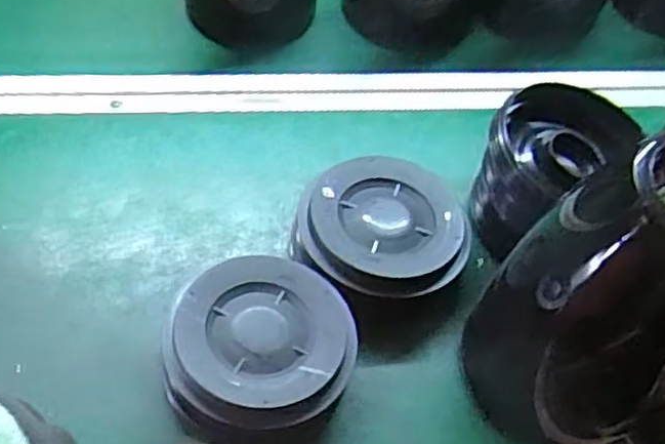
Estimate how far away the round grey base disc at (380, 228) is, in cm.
50.9
